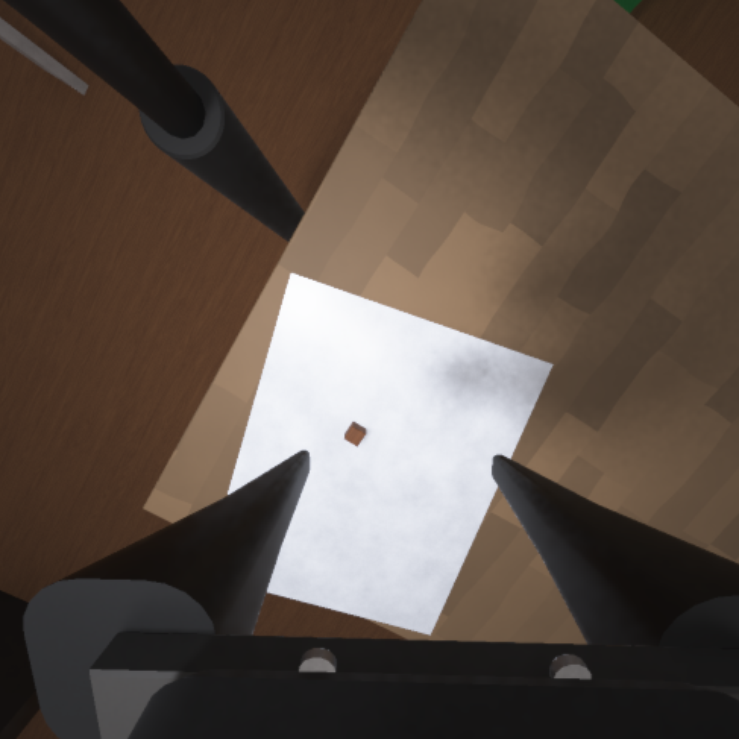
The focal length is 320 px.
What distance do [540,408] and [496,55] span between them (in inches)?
16.57

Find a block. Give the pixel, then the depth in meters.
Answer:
(355,433), 0.418 meters

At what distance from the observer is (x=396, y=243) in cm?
39.0

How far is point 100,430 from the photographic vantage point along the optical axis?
1392 millimetres

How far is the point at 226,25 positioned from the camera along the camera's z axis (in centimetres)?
108.0

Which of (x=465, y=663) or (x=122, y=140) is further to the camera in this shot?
(x=122, y=140)

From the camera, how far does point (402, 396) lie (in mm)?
430

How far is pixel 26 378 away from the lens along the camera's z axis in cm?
134.1

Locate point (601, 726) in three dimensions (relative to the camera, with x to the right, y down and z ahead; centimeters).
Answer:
(2.6, 3.9, 3.7)

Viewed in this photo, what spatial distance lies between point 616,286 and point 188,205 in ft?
4.473

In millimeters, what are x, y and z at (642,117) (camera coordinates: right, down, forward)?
(316, -291, 362)

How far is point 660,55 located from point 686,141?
98mm

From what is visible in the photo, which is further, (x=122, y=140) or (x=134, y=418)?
(x=134, y=418)

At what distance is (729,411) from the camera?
44.1cm

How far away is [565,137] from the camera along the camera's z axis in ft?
1.200

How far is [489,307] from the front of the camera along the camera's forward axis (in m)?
0.408

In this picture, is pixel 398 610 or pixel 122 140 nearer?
pixel 398 610

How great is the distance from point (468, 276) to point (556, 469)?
29.8cm
